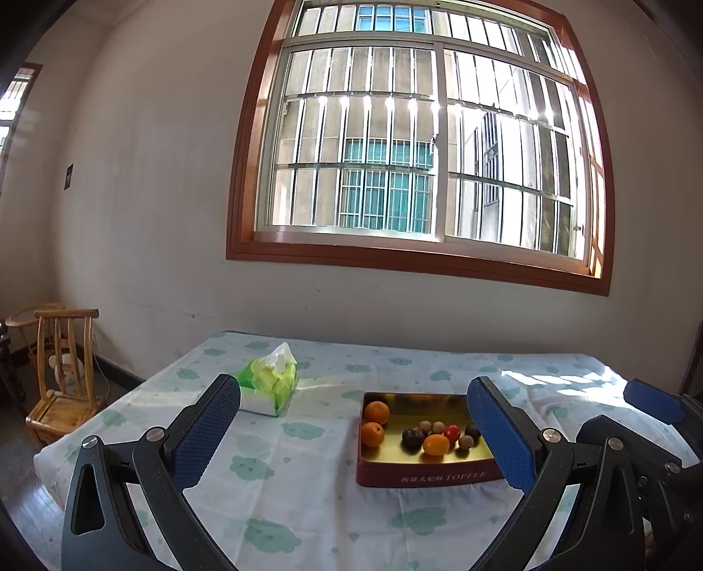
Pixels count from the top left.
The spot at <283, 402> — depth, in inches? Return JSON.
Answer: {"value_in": 18.0}
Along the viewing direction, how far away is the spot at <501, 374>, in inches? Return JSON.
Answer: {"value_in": 24.3}
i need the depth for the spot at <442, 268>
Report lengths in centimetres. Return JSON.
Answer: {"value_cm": 82.8}
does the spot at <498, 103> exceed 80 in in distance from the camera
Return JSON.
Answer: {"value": false}
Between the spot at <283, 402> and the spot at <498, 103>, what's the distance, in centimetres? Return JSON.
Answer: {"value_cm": 138.6}
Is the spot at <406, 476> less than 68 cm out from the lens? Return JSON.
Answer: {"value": true}
